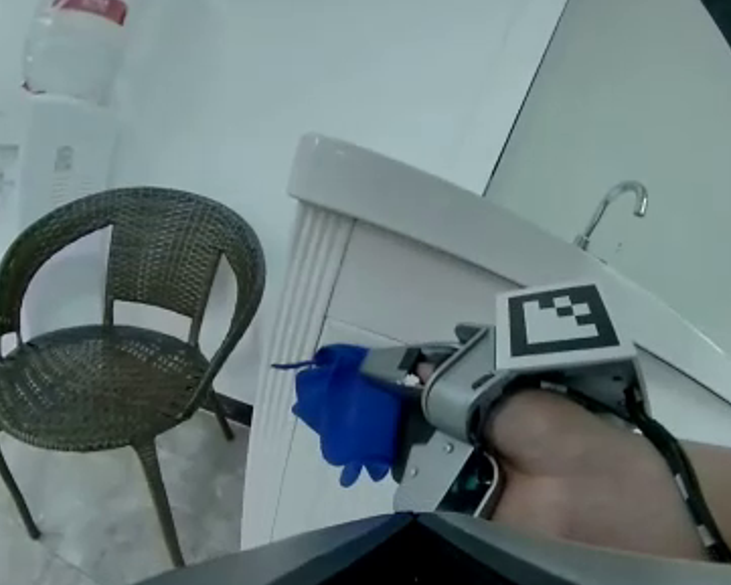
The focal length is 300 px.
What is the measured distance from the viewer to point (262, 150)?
2.496 feet

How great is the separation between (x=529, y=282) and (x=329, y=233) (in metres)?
0.171

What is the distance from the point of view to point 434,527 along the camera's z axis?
76 millimetres

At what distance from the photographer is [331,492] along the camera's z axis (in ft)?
1.151

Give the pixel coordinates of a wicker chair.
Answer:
(120, 363)

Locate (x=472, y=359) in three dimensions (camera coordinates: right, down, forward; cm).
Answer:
(5.7, 3.5, 15.4)

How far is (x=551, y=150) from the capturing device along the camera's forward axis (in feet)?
2.588

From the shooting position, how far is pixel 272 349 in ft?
0.988

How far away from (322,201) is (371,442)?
7.13 inches

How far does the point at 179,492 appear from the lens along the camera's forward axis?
65.3cm

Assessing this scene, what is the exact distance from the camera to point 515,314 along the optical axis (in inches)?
6.12

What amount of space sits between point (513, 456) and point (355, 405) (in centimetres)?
13.1

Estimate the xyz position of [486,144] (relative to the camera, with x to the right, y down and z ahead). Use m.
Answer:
(0.269, -0.359, 0.676)

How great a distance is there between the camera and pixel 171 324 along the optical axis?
2.395 ft

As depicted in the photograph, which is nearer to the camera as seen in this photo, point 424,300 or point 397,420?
point 397,420

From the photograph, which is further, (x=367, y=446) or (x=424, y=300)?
(x=424, y=300)

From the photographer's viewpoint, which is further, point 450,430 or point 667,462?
point 450,430

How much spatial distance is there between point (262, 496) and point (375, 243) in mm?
373
